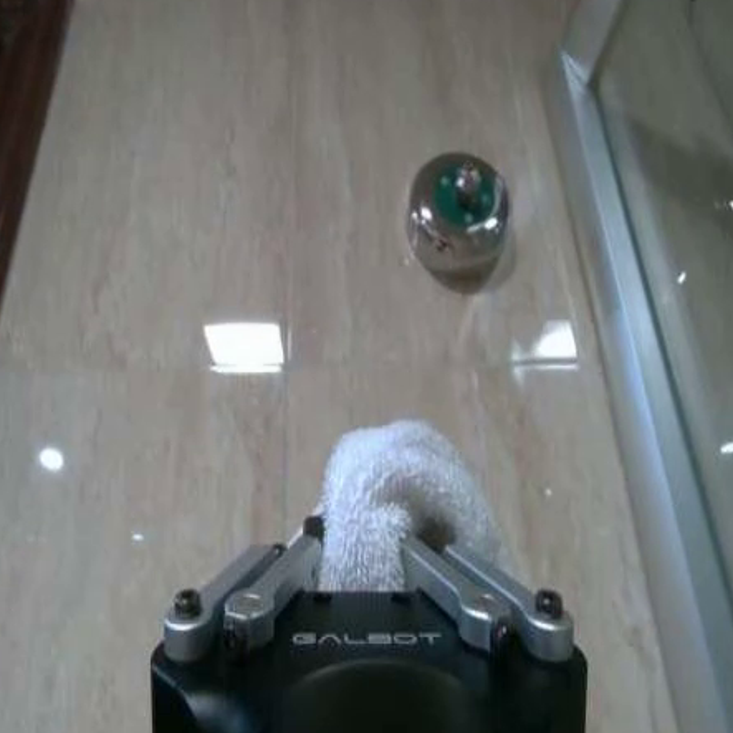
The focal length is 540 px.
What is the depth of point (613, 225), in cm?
46.3
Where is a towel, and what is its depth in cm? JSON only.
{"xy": [394, 485], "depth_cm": 17.9}
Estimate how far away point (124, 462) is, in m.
0.418
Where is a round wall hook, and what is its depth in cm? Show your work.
Position in the image: (459, 212)
Edge pixels: (407, 217), (508, 217)
Span in pixels = 508 - 407 = 101 px
True span: about 8.6 cm
Depth = focal length * true span / span in pixels = 540 * 8.6 / 101 = 46.0 cm
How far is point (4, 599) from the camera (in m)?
0.382
